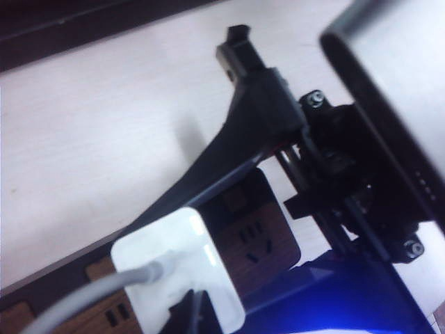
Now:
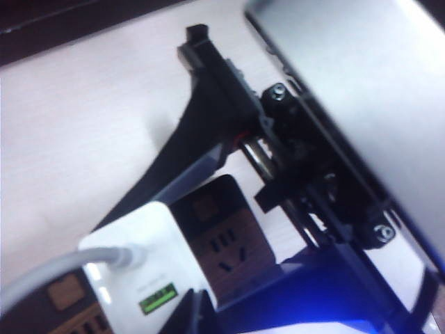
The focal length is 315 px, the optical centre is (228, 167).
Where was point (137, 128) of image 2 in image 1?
[164, 126]
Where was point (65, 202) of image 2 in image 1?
[94, 197]
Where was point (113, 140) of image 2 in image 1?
[141, 138]
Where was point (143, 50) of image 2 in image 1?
[171, 49]
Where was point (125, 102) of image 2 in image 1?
[153, 101]
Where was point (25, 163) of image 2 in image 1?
[56, 158]
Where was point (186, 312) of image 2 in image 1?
on the gripper
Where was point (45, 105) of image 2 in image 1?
[76, 101]
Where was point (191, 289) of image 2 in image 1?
on the gripper
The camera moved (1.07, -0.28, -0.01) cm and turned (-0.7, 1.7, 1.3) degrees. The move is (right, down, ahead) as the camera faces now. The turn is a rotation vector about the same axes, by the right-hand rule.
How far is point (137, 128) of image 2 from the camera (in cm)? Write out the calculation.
Same point in image 1: (164, 126)
Lens distortion: small
With the camera's turn undone = (164, 126) rotated by (0.7, -1.7, -1.3) degrees = (153, 123)
Parallax in x = 153 - 137 = 16 px
Pixels from centre = 153 - 228 = -75 px
Depth = (focal length * move right - pixels from centre * move ahead) / parallax = (315 * 1.07 - (-75) * (-0.01)) / 16 = (337.05 - 0.75) / 16 = 336.3 / 16 = 21.0 cm
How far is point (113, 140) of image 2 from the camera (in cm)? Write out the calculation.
Same point in image 1: (141, 138)
Lens distortion: small
With the camera's turn undone = (141, 138) rotated by (0.7, -1.7, -1.3) degrees = (130, 136)
Parallax in x = 130 - 113 = 17 px
Pixels from centre = 130 - 228 = -98 px
Depth = (focal length * move right - pixels from centre * move ahead) / parallax = (315 * 1.07 - (-98) * (-0.01)) / 17 = (337.05 - 0.98) / 17 = 336.07 / 17 = 19.8 cm
